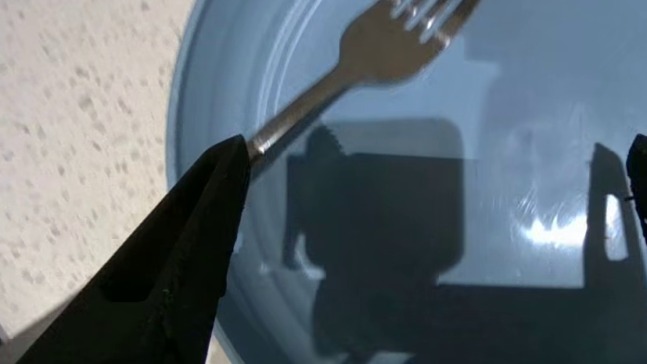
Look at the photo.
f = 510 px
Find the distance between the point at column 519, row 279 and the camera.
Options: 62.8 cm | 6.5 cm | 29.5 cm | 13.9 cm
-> 13.9 cm
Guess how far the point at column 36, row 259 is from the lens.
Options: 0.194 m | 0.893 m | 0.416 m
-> 0.194 m
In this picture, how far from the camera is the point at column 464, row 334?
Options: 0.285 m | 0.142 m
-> 0.142 m
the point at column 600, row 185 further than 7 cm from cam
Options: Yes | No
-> Yes
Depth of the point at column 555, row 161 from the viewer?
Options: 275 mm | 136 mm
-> 136 mm
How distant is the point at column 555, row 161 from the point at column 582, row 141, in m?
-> 0.009 m
